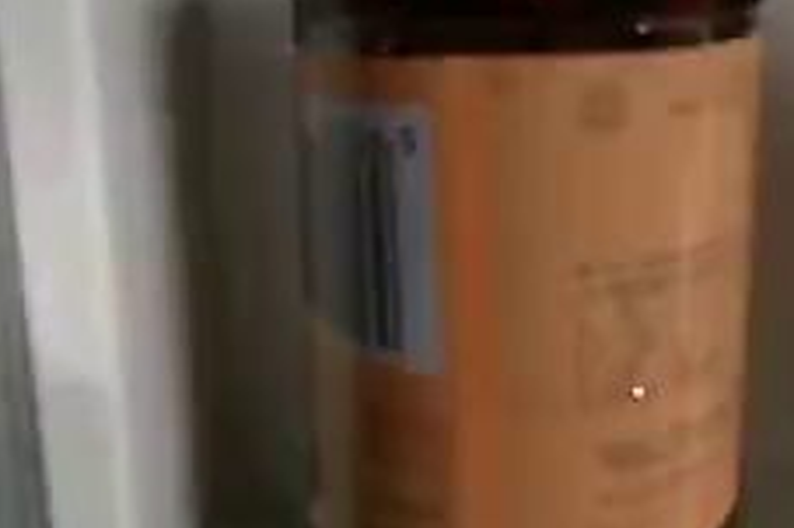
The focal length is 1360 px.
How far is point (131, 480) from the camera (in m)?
0.12
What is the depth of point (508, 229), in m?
0.11
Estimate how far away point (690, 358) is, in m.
0.12
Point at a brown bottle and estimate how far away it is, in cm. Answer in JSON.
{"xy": [529, 78], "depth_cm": 10.8}
